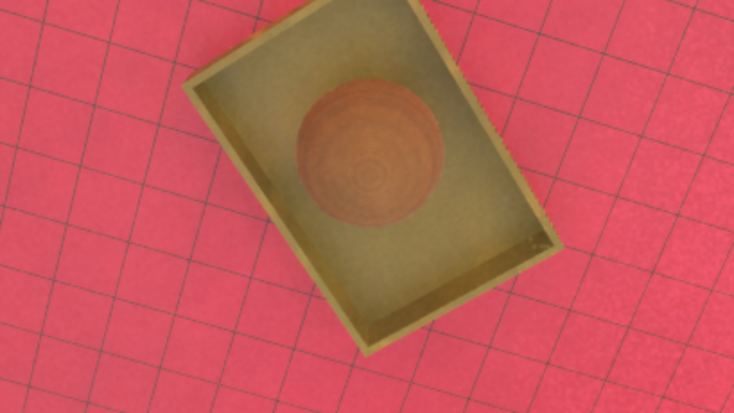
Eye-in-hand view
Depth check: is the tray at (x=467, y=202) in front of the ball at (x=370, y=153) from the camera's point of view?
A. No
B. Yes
A.
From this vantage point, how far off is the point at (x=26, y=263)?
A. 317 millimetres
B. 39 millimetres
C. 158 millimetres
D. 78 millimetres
A.
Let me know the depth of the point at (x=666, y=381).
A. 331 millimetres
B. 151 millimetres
A.
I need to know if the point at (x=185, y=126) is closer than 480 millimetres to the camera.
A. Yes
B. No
A.
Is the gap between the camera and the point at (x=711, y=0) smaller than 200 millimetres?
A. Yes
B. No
B.
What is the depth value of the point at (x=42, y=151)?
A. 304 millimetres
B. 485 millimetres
A.
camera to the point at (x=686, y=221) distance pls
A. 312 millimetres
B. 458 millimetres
A.
